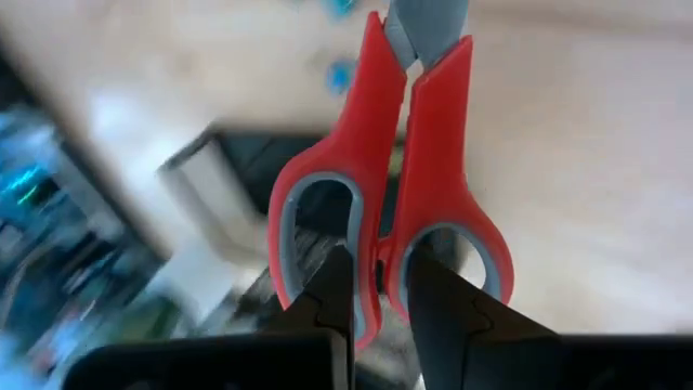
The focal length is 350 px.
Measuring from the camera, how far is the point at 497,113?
0.544ft

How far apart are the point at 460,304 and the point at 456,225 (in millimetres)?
38

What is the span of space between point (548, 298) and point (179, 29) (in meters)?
0.311

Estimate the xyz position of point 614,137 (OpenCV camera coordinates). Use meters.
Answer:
(0.112, -0.026, 0.147)

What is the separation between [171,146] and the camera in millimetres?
368

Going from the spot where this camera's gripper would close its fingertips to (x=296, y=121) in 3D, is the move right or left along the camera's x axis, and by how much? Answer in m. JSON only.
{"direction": "left", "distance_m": 0.047}

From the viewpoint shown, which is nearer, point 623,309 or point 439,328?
point 439,328

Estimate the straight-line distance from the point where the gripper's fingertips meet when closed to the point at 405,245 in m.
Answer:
0.013

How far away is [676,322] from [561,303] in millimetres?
55

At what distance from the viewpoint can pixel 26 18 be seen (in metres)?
0.347

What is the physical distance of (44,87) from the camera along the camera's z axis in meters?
0.432

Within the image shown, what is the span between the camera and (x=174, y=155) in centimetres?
37.9

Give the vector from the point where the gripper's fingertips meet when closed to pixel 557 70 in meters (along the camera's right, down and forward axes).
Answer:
(0.075, -0.071, 0.032)

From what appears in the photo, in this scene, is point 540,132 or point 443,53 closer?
point 443,53

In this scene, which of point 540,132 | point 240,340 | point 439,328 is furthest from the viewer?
point 540,132

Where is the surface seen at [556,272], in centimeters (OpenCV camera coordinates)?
(12.7, 4.5, 21.4)

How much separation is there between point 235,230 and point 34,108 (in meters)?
0.312

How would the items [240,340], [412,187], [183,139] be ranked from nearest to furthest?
[240,340] < [412,187] < [183,139]

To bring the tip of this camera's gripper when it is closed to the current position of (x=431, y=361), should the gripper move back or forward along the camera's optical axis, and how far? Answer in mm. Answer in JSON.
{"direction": "back", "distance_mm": 32}

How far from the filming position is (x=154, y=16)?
0.804 feet

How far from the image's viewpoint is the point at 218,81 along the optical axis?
257 mm

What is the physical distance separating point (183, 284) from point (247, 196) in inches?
8.34

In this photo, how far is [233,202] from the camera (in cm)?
38.1

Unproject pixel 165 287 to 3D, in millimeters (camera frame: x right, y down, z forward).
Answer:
(-260, 126, 492)

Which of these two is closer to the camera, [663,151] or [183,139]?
[663,151]

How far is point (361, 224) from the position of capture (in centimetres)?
10.0

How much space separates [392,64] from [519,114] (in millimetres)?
102
